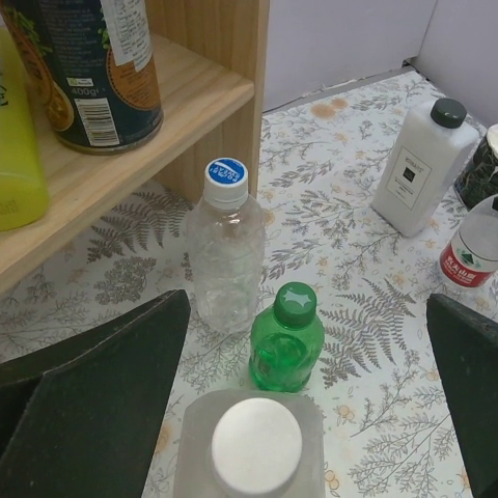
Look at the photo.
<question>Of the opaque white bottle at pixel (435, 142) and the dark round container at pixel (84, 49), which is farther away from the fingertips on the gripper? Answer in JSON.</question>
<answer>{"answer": "opaque white bottle"}</answer>
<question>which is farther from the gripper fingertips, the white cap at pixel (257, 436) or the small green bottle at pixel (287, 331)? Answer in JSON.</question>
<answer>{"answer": "small green bottle"}</answer>
